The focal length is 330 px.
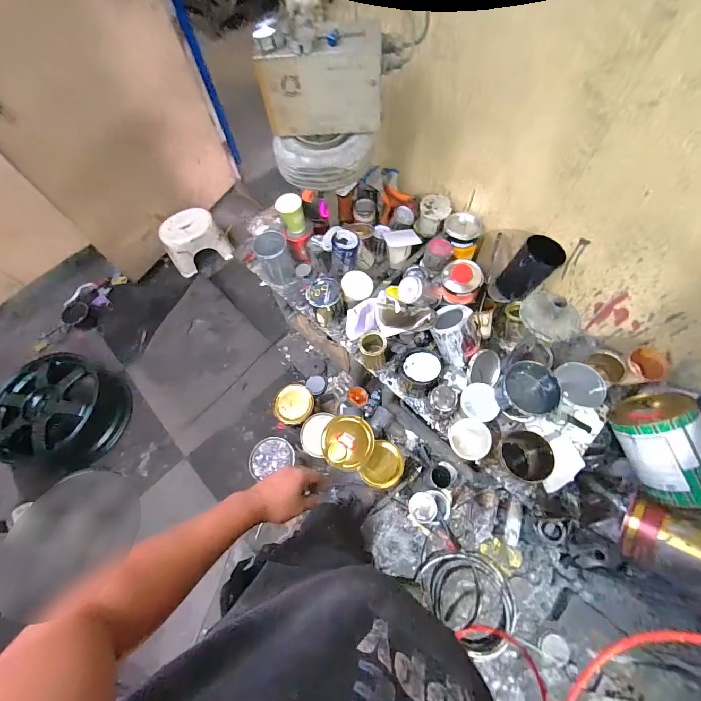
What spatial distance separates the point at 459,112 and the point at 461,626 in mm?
1597

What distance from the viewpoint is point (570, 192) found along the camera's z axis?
76.3cm

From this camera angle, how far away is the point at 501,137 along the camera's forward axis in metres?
0.80

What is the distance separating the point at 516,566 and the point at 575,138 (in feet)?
4.40

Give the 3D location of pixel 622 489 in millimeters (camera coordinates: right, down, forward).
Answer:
(769, 394, 945)

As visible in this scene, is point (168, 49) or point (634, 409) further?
point (168, 49)

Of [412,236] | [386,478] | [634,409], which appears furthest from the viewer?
[386,478]

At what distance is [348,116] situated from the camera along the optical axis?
0.74 metres

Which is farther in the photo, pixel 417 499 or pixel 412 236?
pixel 417 499

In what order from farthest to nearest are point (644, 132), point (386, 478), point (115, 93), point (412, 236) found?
point (115, 93), point (386, 478), point (412, 236), point (644, 132)

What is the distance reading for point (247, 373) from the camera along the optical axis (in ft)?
5.51

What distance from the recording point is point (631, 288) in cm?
81.0

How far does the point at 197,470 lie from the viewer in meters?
1.48

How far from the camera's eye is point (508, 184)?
33.88 inches

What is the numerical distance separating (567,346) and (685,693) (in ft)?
3.73

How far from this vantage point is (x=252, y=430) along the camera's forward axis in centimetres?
151.7

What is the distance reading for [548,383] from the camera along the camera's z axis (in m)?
0.76

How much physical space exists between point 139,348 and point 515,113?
1.88 m

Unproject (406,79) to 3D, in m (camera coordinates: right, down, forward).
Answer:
(0.148, -0.716, 0.885)

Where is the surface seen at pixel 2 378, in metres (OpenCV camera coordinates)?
(-1.918, 0.154, 1.844)

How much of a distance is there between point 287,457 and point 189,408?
65.0cm

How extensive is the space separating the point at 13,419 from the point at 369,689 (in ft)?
6.46

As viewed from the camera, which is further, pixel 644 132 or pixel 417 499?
pixel 417 499
